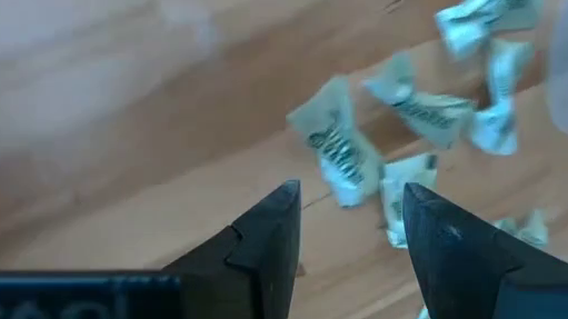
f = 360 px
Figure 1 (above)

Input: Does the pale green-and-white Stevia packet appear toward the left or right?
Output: Right
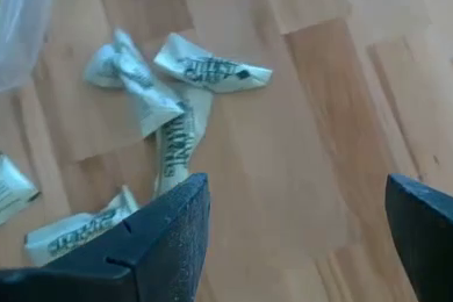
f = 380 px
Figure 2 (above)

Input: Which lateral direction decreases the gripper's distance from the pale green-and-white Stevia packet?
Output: Left
